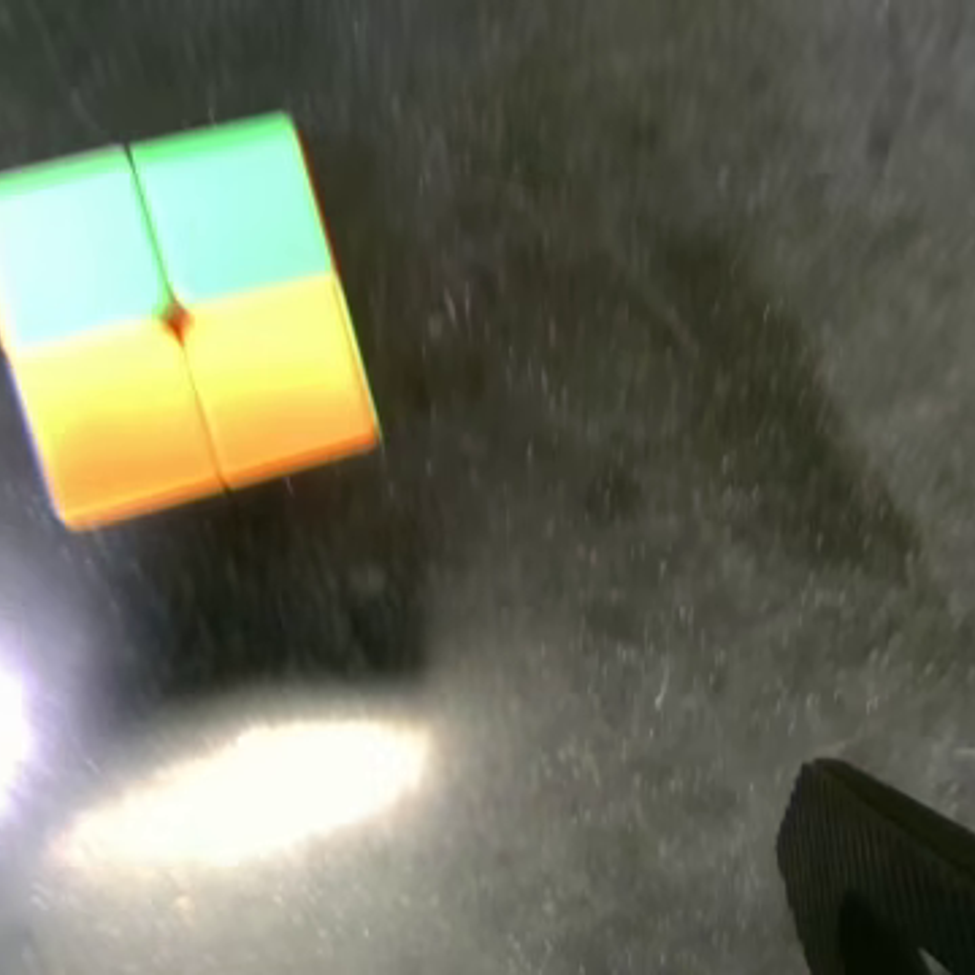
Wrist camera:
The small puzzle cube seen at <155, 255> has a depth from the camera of one hundred thirty millimetres.
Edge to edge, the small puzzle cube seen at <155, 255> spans forty-nine millimetres.
